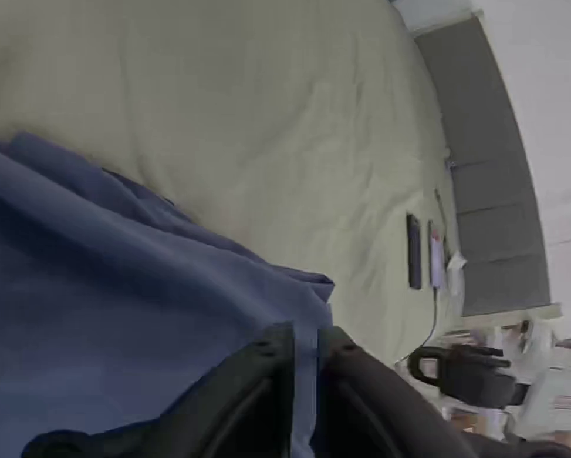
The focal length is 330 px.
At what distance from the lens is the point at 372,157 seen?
0.496 meters

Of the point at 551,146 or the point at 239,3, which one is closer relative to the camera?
the point at 239,3

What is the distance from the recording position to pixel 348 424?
75 mm

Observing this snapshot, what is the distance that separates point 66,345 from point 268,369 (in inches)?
4.23

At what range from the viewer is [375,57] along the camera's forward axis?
593 mm

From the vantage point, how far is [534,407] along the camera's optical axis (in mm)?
229

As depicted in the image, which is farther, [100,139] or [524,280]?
[524,280]

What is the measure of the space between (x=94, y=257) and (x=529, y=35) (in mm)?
1842

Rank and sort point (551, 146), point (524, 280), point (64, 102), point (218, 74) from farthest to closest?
point (551, 146) > point (524, 280) > point (218, 74) > point (64, 102)

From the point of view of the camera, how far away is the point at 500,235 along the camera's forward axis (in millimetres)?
882

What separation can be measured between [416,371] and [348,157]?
27.5 centimetres

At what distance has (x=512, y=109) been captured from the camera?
2.965ft

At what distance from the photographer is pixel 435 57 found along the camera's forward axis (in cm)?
109.1

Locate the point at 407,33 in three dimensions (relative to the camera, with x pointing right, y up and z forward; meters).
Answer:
(0.441, 0.705, 1.014)

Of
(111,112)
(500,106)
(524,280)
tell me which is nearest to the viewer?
(111,112)

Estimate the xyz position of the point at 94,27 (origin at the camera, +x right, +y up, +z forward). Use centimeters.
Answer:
(-11.5, 11.3, 15.1)

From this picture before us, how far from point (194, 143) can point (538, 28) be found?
1746mm

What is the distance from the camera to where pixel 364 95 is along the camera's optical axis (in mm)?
505

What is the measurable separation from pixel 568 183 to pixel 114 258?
3.787 m

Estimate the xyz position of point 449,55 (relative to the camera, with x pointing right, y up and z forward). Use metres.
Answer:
(0.631, 0.660, 1.060)

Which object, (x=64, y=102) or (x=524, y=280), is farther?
(x=524, y=280)

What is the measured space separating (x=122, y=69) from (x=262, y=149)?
13.7cm

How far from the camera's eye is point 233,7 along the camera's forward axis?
25.7 cm
